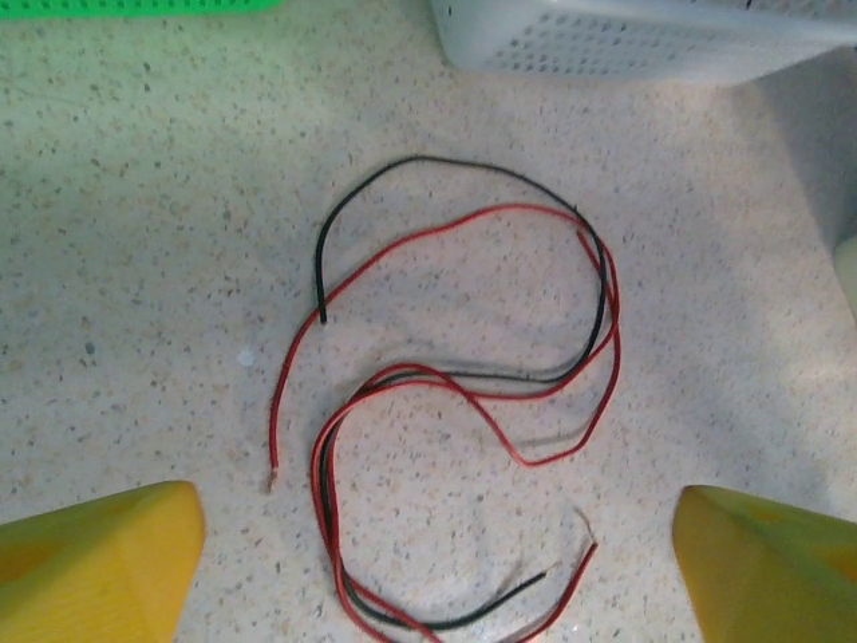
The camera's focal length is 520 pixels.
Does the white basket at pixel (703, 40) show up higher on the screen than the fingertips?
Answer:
Yes.
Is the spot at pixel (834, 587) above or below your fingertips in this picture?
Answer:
In the picture, the spot at pixel (834, 587) is below the fingertips.
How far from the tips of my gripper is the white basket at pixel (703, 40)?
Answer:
I estimate 0.336 meters.
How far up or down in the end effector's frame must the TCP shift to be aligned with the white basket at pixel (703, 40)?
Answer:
It's 0.082 meters up in the gripper's frame.
